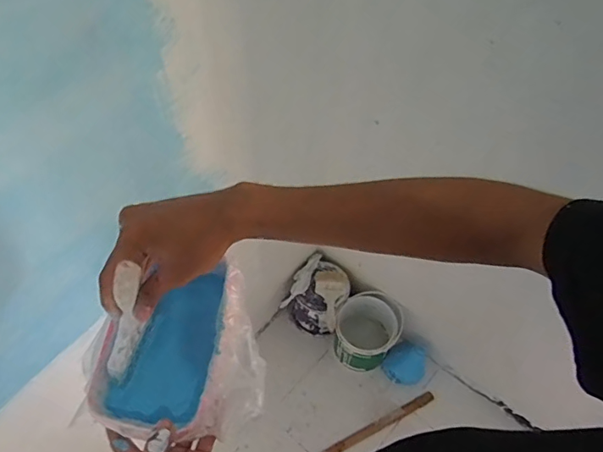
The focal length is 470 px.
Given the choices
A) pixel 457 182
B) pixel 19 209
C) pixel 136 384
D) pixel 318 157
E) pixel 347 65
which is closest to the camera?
pixel 457 182

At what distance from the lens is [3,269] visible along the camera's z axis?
60.8 centimetres

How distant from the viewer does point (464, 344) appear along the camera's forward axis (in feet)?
4.641

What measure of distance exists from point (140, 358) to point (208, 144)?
405 millimetres

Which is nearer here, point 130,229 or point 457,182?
point 130,229

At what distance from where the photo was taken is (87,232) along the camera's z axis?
0.680 metres

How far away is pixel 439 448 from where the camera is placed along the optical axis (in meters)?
1.361

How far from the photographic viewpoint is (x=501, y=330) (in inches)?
52.97

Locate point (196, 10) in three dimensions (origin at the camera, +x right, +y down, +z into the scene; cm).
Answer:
(-14.3, -29.2, 64.2)

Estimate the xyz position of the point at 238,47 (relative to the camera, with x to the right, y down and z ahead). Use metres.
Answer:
(-0.090, -0.253, 0.672)

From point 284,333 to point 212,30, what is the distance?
3.481 ft

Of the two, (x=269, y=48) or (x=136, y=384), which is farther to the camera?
(x=269, y=48)

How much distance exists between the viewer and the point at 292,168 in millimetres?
801

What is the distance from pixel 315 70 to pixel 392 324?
38.32 inches

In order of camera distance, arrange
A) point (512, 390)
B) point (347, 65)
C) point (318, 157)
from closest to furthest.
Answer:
1. point (347, 65)
2. point (318, 157)
3. point (512, 390)

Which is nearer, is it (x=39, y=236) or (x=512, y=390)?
(x=39, y=236)

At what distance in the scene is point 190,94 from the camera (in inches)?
28.93

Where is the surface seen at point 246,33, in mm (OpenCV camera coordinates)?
(-77, -267, 656)

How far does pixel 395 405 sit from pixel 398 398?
2.1 centimetres

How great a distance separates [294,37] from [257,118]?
5.71 inches

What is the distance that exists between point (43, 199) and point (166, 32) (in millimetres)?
256

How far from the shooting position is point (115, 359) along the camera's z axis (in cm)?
42.8

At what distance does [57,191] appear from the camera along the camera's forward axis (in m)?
0.594
